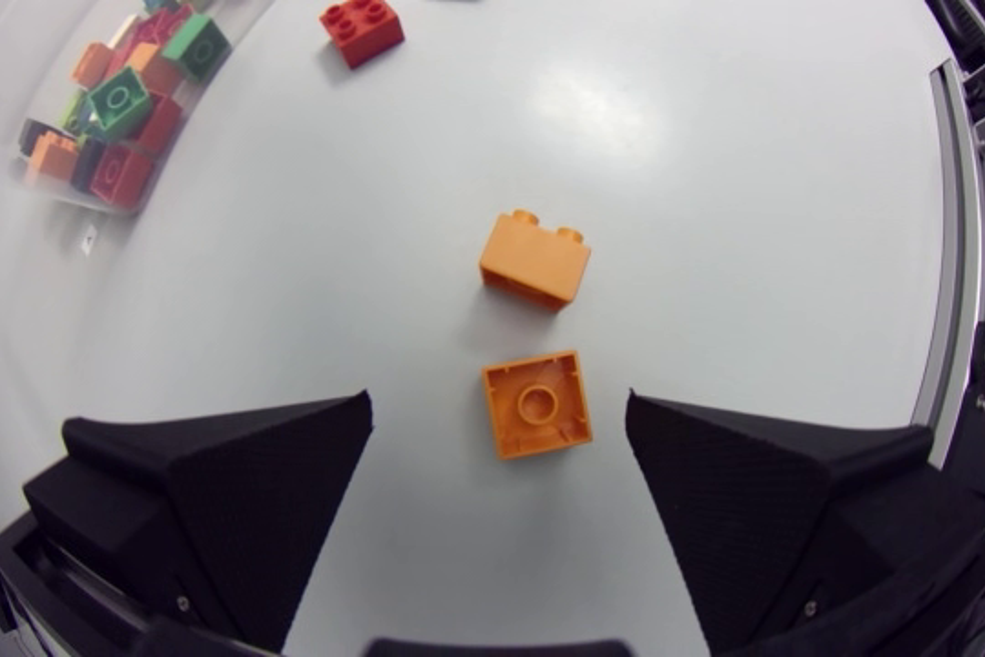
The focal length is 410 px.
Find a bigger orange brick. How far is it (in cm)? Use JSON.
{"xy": [535, 258], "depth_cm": 12.8}
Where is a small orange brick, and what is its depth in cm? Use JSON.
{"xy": [537, 404], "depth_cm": 13.7}
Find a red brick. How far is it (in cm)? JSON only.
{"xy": [362, 28], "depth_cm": 15.5}
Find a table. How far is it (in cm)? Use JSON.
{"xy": [752, 183], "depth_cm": 16.3}
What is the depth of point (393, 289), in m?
0.159
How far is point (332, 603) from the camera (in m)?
0.142
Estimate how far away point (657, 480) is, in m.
0.089
